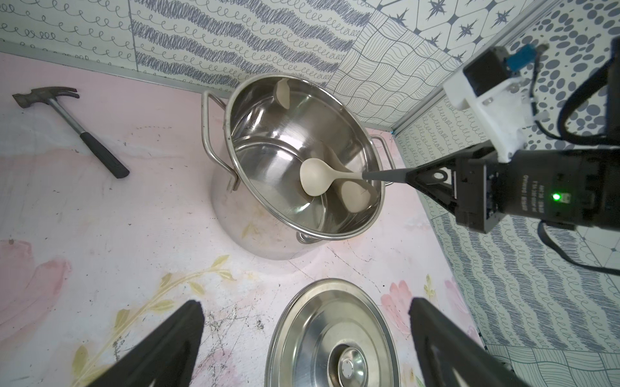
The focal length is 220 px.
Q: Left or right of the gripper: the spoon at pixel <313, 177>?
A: right
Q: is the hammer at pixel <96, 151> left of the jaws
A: yes
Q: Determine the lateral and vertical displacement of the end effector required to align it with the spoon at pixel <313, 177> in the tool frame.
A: 1.7 centimetres right, then 10.5 centimetres down
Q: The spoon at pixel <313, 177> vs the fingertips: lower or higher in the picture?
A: higher
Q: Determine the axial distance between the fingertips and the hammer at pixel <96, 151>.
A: 24.5 centimetres
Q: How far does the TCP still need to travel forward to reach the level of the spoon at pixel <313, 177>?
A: 36.8 centimetres
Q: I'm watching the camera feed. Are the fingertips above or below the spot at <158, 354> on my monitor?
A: above
